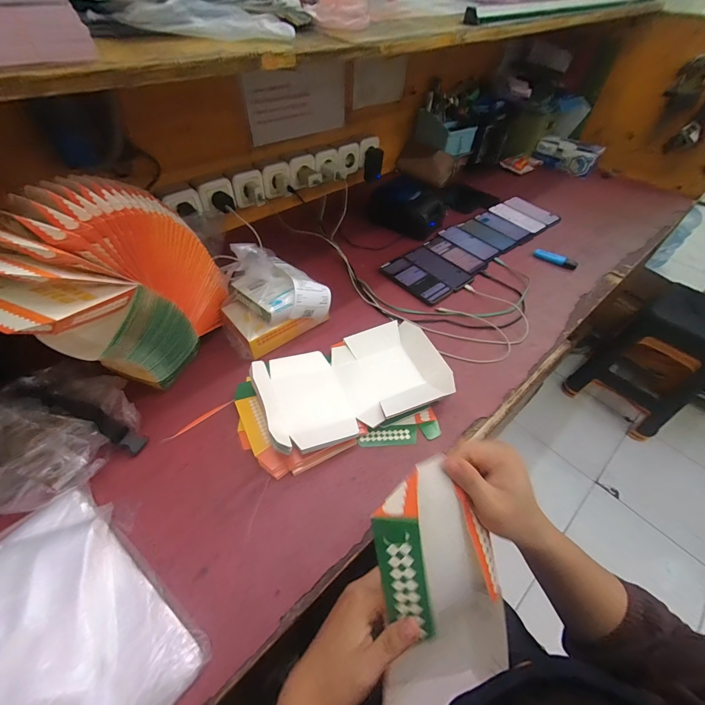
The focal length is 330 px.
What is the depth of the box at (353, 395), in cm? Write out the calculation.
Opposite edges: (264, 413), (445, 360)
True size parallel to the image plane ≈ 31.5 cm
Size in pixels = √((445 − 264)² + (413 − 360)²) = 189 px
Depth = focal length × true size ÷ size in pixels = 330 × 31.5 ÷ 189 = 55.0 cm
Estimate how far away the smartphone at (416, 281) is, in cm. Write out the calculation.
Opposite edges: (388, 263), (443, 298)
True size parallel to the image plane ≈ 15.3 cm
Size in pixels = √((443 − 388)² + (298 − 263)²) = 65 px
Depth = focal length × true size ÷ size in pixels = 330 × 15.3 ÷ 65 = 77.7 cm
